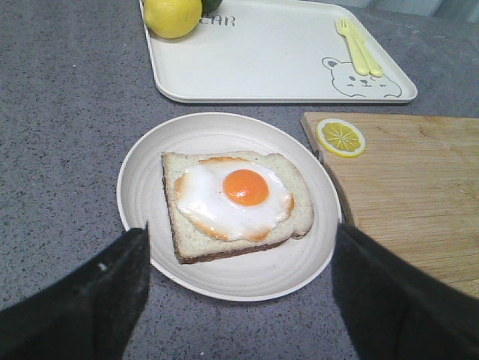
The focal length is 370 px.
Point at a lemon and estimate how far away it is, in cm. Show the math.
Position in the image: (173, 14)
Opposite edges: (144, 19), (200, 19)
Size in the image = 200 - 144 = 56 px
Real size ≈ 7.4 cm
Depth = focal length * real size / size in the image = 370 * 7.4 / 56 = 48.9 cm
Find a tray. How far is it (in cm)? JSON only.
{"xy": [276, 52], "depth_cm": 55.6}
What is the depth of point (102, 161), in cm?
34.6
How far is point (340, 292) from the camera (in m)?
0.105
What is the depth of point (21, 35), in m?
0.438
